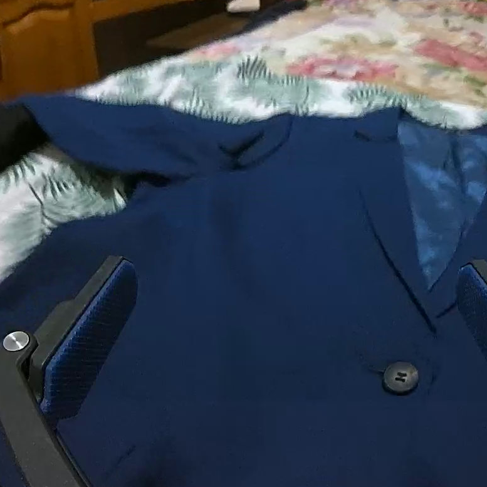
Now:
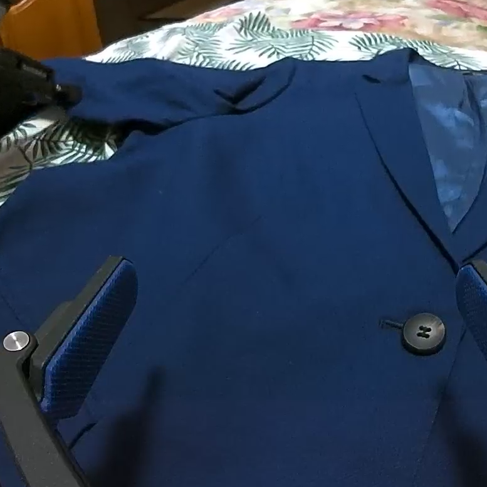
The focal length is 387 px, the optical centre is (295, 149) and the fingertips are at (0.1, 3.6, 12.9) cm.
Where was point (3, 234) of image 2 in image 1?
[29, 279]
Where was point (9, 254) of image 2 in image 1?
[35, 297]
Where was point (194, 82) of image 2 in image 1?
[198, 135]
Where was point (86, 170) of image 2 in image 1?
[100, 222]
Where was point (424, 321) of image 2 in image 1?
[401, 368]
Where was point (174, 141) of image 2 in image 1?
[180, 194]
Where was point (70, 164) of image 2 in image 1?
[82, 212]
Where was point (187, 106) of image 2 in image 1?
[192, 160]
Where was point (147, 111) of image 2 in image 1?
[155, 163]
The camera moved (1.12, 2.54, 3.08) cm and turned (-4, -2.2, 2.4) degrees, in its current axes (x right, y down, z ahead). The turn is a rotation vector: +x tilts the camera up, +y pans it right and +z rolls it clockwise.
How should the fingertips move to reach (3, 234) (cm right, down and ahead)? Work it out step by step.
Same point in image 1: (29, 279)
Lens distortion: too large to triangulate
Depth ≈ 16.9 cm
Right of the camera ≈ -16.6 cm
Down from the camera ≈ 4.8 cm
From the fingertips = (right, down, depth) - fingertips = (-16.6, 4.8, 16.9) - (0.1, 3.6, 12.9) = (-16.7, 1.2, 4.0) cm
If I closed now, would that point be between the fingertips? no
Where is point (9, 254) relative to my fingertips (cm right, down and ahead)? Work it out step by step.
Same point in image 1: (35, 297)
Lens distortion: too large to triangulate
Depth ≈ 16.4 cm
Right of the camera ≈ -15.8 cm
Down from the camera ≈ 5.8 cm
From the fingertips = (right, down, depth) - fingertips = (-15.8, 5.8, 16.4) - (0.1, 3.6, 12.9) = (-15.9, 2.2, 3.5) cm
If I closed now, would that point be between the fingertips? no
